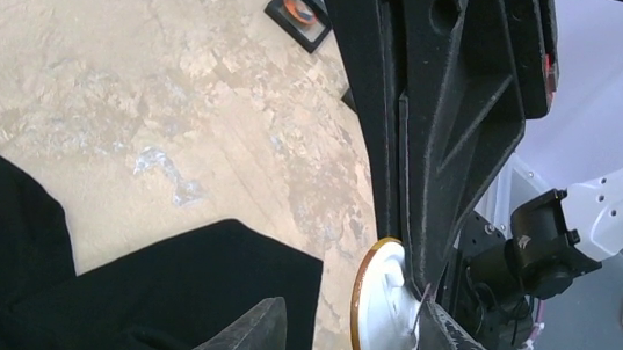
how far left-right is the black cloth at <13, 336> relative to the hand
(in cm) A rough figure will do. 19 cm to the left
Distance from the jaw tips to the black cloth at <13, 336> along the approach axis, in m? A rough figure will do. about 0.06 m
